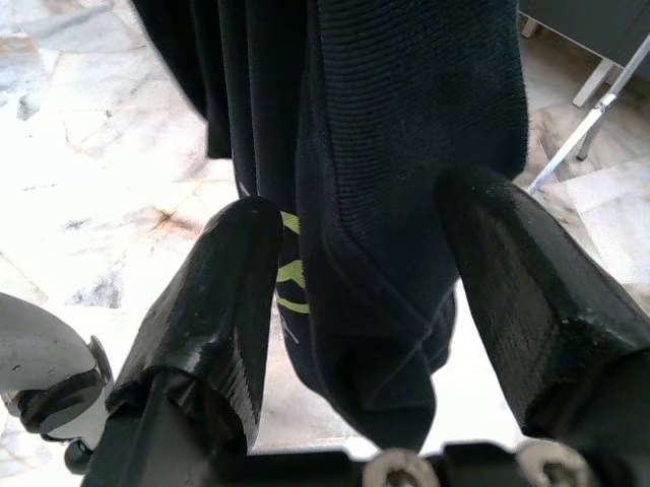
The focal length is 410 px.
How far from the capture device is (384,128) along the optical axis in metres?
0.090

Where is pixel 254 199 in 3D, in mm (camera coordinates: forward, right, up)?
(85, -15, 8)

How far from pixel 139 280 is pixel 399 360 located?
2.792 feet

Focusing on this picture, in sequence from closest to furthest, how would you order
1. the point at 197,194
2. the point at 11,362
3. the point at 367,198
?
the point at 367,198 → the point at 11,362 → the point at 197,194

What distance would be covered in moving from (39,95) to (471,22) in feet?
4.502

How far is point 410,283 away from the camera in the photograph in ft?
0.369

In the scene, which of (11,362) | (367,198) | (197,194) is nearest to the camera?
(367,198)

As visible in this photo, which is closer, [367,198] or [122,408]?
[122,408]

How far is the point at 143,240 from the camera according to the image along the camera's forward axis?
0.920m

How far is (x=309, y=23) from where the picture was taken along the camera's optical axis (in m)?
0.082

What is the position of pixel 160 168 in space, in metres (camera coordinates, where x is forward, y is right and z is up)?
(1.019, -0.411, 0.175)

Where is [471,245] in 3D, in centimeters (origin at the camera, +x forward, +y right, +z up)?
(8.2, 2.9, -0.1)

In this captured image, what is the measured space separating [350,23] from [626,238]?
1.181m

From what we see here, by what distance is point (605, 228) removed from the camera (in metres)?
1.015

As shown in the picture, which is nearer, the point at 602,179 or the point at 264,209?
the point at 264,209

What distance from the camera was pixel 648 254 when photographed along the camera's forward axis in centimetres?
98.4

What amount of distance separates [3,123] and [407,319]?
132.4 centimetres

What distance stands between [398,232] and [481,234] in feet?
0.093

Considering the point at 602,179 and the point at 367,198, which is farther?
the point at 602,179

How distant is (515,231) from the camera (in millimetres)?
68

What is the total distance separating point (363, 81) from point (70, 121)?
124.5cm

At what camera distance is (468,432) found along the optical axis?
2.488 ft

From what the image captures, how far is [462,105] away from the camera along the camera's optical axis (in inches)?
3.66
